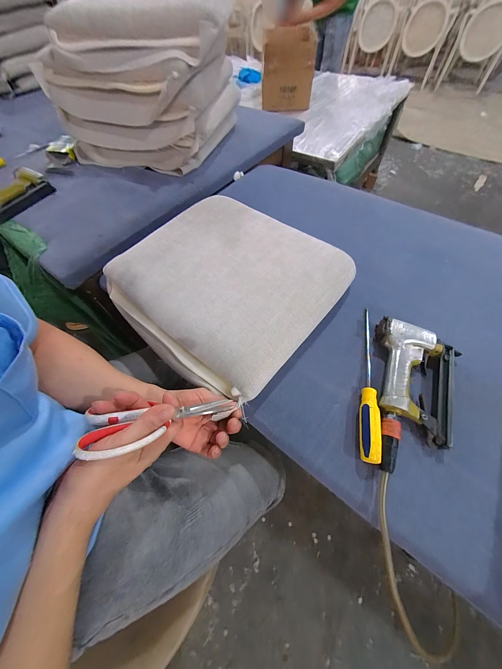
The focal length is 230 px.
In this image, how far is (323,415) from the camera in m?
0.394

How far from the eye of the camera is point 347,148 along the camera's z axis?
1094 millimetres

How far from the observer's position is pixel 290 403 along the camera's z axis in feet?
1.346

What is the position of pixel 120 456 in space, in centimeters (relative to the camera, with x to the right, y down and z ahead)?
(-13.1, 12.3, 23.7)

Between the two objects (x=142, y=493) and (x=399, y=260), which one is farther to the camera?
(x=399, y=260)

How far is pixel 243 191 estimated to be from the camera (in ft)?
2.538

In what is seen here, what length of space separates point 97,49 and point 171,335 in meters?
0.785

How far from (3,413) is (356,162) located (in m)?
2.466

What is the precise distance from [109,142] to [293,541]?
58.83 inches

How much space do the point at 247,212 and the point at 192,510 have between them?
62.3 cm

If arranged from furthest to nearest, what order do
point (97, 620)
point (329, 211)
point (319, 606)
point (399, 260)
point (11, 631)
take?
point (319, 606), point (329, 211), point (399, 260), point (97, 620), point (11, 631)

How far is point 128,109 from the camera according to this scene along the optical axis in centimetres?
65.9

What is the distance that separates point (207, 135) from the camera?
694 millimetres

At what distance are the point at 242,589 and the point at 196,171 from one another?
4.614ft

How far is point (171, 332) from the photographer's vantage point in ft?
1.492

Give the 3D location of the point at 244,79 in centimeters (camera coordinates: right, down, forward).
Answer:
(-4.9, -180.3, 165.3)

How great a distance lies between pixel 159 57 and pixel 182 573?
1.066 metres

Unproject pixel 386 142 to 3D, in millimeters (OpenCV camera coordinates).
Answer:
(957, -1359, 1659)

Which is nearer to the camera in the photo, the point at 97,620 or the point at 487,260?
the point at 97,620

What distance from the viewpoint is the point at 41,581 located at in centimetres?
20.1

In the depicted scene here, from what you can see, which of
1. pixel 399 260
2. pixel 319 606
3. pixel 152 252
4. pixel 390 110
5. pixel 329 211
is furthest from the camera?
pixel 390 110

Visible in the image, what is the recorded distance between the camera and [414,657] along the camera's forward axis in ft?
2.357
